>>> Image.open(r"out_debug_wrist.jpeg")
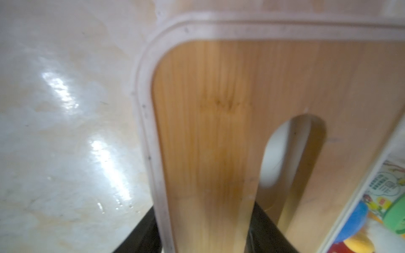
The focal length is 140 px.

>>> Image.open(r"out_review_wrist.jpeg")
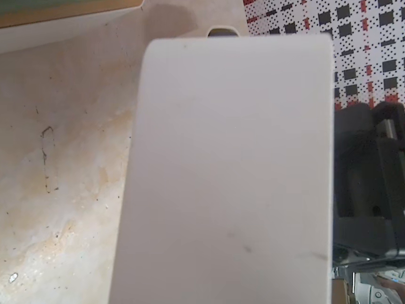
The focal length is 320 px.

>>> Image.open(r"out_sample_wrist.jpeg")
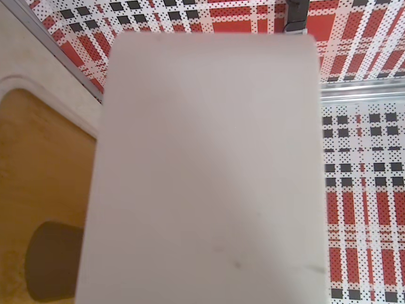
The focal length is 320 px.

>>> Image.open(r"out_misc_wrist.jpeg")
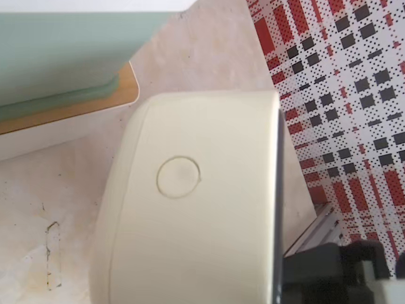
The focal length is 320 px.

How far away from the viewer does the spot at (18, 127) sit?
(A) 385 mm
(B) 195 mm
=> (B) 195 mm
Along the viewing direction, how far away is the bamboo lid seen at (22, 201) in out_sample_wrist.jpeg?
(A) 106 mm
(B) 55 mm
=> (A) 106 mm
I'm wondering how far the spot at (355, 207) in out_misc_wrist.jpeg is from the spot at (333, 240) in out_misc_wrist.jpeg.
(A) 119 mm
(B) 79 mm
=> (B) 79 mm
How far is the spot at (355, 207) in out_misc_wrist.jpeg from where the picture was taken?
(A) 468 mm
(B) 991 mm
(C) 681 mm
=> (C) 681 mm
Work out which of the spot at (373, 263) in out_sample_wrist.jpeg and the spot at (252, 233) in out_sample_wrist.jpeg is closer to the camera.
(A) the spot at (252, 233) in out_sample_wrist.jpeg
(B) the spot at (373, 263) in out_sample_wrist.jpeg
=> (A) the spot at (252, 233) in out_sample_wrist.jpeg
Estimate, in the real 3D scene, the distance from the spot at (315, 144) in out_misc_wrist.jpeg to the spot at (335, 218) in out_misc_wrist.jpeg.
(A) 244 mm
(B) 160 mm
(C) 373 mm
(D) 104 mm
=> (B) 160 mm
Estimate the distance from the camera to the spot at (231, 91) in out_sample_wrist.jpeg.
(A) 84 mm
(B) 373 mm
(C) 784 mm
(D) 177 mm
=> (A) 84 mm
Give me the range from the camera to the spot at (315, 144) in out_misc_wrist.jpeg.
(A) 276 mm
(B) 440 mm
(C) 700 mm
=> (C) 700 mm
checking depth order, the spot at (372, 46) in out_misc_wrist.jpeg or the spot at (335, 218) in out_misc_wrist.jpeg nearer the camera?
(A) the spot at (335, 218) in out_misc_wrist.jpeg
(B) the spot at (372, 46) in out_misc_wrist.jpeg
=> (B) the spot at (372, 46) in out_misc_wrist.jpeg
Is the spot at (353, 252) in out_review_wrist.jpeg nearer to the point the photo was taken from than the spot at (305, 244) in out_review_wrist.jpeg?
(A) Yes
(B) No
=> (B) No
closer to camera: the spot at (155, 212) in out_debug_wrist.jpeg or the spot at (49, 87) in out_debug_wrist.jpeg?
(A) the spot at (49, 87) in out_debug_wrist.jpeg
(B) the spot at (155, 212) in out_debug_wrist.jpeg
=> (B) the spot at (155, 212) in out_debug_wrist.jpeg
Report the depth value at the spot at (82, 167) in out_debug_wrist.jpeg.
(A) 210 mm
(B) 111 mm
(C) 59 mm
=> (B) 111 mm
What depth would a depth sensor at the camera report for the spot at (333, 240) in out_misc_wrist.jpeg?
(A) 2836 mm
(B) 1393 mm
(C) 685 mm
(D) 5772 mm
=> (C) 685 mm
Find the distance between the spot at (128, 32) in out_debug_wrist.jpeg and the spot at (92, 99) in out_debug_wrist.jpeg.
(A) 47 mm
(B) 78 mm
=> (A) 47 mm
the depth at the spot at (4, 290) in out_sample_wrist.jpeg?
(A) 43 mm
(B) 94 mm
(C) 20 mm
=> (B) 94 mm
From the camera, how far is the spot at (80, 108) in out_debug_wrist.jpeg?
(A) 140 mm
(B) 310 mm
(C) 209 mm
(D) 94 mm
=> (D) 94 mm
